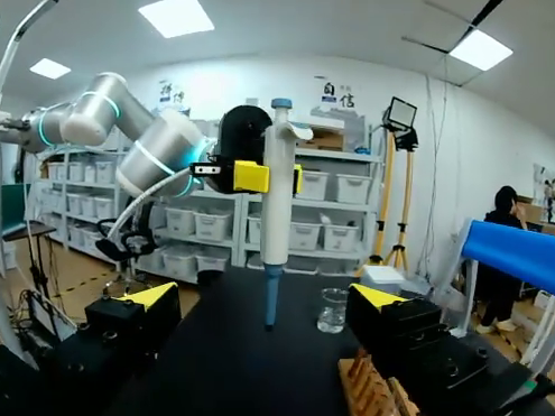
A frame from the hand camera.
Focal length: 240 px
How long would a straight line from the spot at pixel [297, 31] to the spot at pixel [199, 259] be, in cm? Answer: They're about 245.1 centimetres apart.
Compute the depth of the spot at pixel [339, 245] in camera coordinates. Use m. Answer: I'd estimate 1.936 metres.
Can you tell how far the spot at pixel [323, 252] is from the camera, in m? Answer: Depth: 1.937 metres.
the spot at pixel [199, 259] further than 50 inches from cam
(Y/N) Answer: Y.
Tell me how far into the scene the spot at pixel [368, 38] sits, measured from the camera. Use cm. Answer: Approximately 181.7 centimetres.
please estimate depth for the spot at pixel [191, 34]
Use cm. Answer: Approximately 192.4 centimetres.
